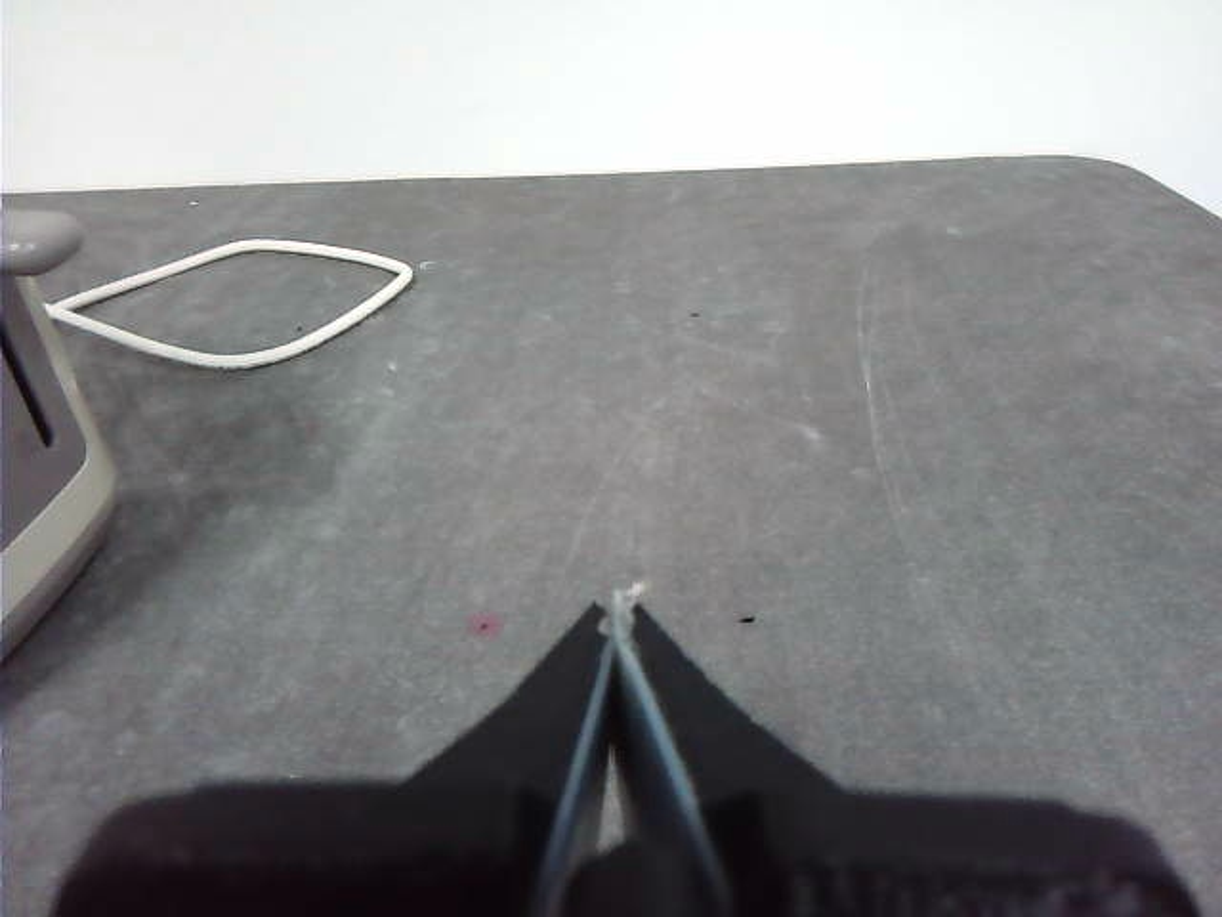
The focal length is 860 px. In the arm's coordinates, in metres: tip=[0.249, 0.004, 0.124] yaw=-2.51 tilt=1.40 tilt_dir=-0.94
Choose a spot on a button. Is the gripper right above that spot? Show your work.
Button: pixel (39, 237)
Going straight down, the gripper lands: below the image
Gap right in the image ≈ -0.164 m
Gap up in the image ≈ 0.138 m
Image right, in the arm's axes = (cos(yaw), sin(yaw)) = (cos(-2.51), sin(-2.51)) = (-0.807, -0.590)
Image up, in the arm's axes = (-sin(yaw), cos(yaw)) = (0.590, -0.807)
Move = gap right × image right + gap up × image up = -0.164 × (-0.807, -0.590) + 0.138 × (0.590, -0.807) = (0.214, -0.015) m
Target = tip + move = (0.249, 0.004) + (0.214, -0.015) = (0.463, -0.011) m
Distance to move = √(0.214² + (-0.015)²) = 0.215 m
Lined up (within 0.02 m)? 0.215 ≥ 0.02, so no
